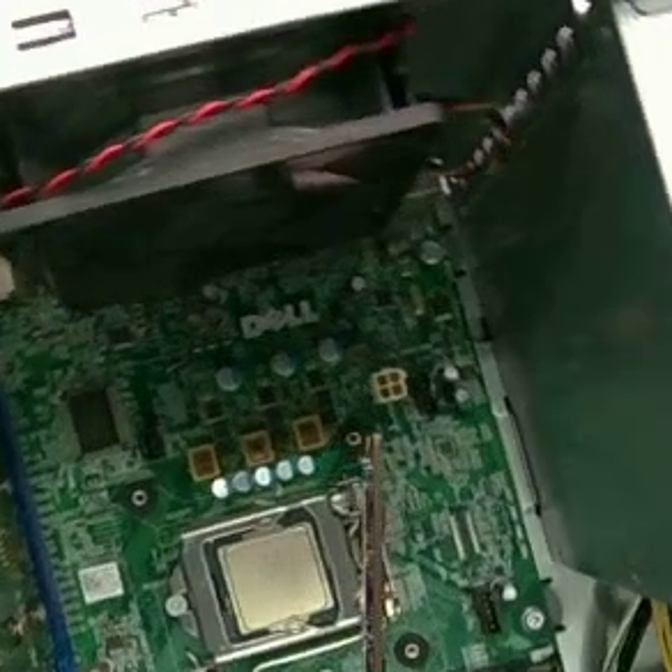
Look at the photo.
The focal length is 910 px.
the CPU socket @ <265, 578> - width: 5.6 centimetres.
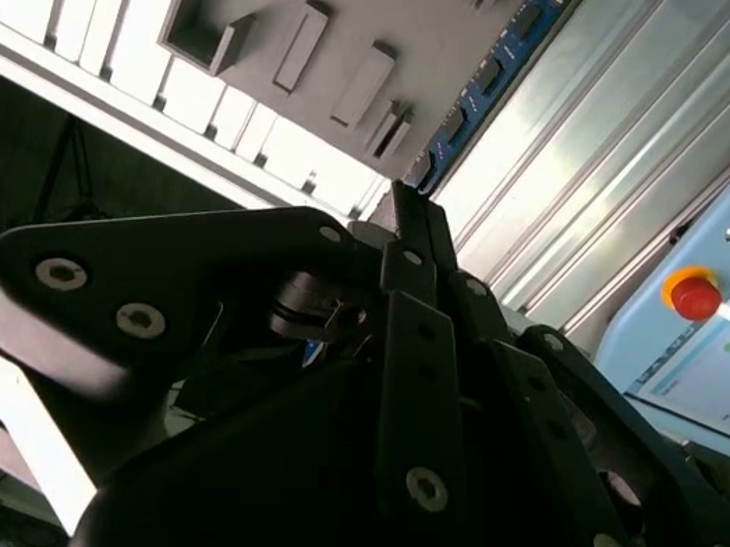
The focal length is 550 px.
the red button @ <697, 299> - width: 3.0 centimetres.
